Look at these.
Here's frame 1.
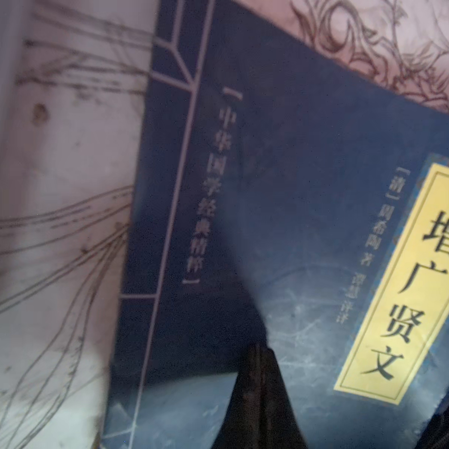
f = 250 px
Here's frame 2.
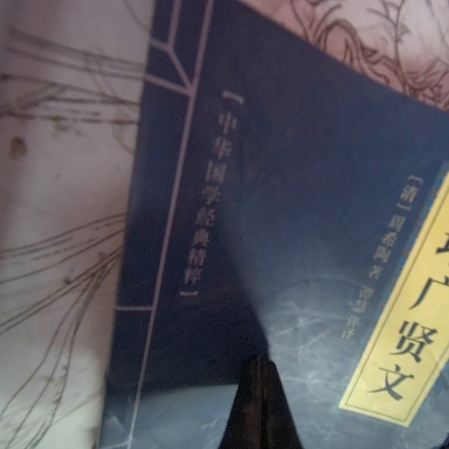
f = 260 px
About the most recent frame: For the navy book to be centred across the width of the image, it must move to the left.
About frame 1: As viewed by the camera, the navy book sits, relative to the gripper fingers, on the right.
